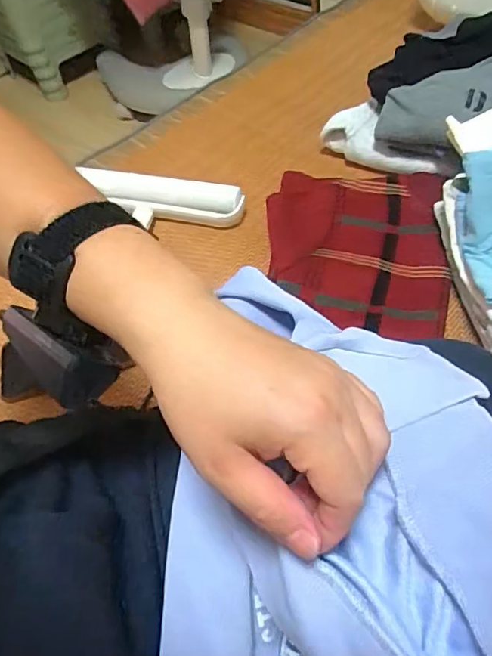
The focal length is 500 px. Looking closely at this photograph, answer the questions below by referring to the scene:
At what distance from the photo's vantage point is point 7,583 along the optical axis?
10.84 inches

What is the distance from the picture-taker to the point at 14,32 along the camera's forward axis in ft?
5.880

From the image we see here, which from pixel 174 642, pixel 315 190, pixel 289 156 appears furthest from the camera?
pixel 289 156

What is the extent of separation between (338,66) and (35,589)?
0.918 meters

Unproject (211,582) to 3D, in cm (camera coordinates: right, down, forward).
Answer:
(-1.7, 14.2, 29.9)

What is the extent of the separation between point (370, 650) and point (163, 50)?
1993mm

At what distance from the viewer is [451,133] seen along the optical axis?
586 mm

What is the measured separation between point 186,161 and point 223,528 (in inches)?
24.14

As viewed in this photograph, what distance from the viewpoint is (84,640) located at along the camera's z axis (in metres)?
0.279

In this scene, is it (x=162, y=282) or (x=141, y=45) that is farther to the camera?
(x=141, y=45)

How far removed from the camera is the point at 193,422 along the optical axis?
8.45 inches

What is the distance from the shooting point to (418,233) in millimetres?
617

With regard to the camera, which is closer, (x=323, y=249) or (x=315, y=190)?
(x=323, y=249)

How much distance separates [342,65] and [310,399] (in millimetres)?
880

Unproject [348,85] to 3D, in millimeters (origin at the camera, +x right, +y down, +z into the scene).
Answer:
(190, -444, 859)

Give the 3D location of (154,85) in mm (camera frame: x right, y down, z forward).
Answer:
(-296, -819, 1656)

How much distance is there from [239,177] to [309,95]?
25.5 centimetres

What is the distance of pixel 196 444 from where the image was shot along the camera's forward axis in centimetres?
21.5

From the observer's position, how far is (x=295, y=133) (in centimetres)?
79.0

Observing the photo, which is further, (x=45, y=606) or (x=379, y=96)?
(x=379, y=96)

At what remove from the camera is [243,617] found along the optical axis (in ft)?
0.959

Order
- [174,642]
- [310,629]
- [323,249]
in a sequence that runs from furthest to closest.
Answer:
[323,249], [174,642], [310,629]

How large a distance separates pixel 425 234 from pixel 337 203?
125 millimetres
